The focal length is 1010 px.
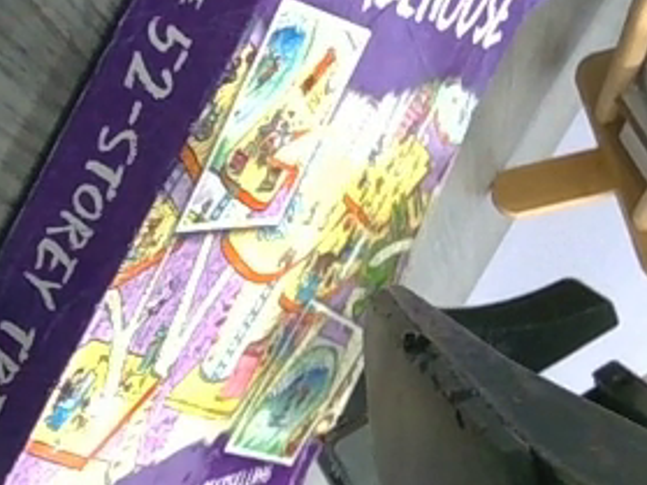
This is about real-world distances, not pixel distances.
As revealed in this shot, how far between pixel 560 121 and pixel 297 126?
24.32 inches

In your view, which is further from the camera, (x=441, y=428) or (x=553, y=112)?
(x=553, y=112)

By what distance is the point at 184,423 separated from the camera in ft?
0.633

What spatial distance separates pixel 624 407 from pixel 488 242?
1.578ft

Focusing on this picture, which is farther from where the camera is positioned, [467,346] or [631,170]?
[631,170]

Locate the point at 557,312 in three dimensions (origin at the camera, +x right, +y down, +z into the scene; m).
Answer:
(0.070, 0.020, 0.320)

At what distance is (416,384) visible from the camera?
110 mm

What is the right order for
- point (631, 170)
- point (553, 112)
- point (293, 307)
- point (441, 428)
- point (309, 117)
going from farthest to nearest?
point (553, 112) > point (631, 170) > point (293, 307) > point (309, 117) > point (441, 428)

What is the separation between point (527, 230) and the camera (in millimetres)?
915

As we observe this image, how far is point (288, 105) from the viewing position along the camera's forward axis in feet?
0.534

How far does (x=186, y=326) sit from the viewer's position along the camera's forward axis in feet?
0.567

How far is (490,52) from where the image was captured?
9.06 inches

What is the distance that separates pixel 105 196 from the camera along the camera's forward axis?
143 millimetres

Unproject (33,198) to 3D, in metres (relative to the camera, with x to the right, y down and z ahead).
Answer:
(-0.043, -0.007, 0.146)

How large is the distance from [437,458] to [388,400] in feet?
0.073

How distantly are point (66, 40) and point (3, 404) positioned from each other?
0.181 feet

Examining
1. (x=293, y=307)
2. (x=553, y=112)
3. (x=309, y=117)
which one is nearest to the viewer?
(x=309, y=117)

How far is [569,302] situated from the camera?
32.3 centimetres

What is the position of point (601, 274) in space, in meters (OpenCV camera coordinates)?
(0.233, 0.026, 0.900)

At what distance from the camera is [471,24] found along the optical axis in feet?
0.692

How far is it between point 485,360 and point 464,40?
0.118 metres

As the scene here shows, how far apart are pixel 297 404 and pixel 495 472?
15.7cm
